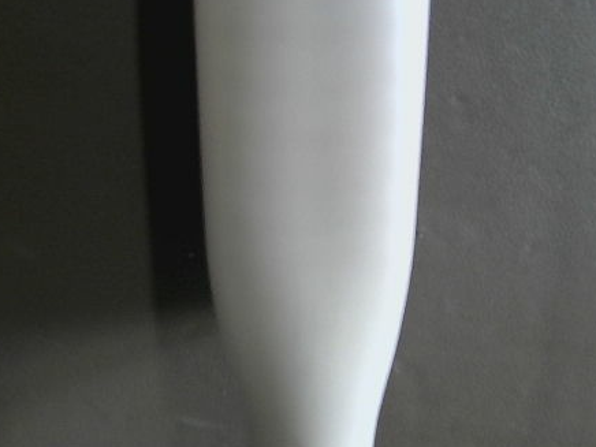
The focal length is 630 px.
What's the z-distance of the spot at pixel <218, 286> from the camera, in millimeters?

Depth: 126 mm.

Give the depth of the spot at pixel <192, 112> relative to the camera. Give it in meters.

It's 0.171 m away.

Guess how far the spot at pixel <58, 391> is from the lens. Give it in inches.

7.4 in or so.

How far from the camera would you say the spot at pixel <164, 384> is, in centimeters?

18.9 cm, roughly.

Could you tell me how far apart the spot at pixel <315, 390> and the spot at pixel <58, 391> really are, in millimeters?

Estimated: 107 mm.

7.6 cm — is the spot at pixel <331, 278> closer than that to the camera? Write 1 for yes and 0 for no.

0

